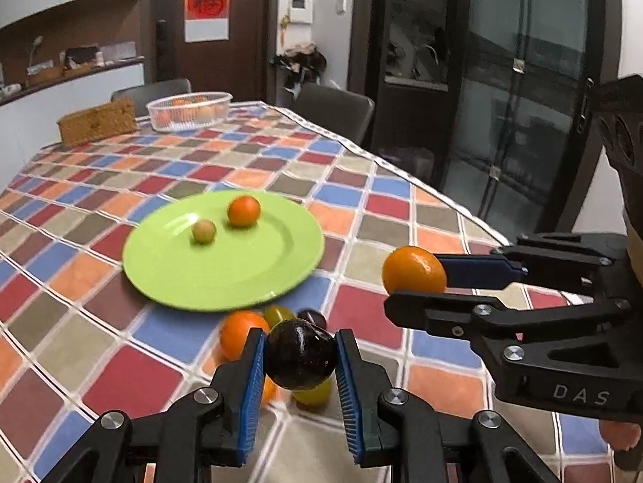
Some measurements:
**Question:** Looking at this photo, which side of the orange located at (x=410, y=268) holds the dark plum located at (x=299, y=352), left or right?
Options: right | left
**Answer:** left

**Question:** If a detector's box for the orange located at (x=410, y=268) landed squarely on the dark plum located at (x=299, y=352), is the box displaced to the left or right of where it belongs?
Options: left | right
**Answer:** left

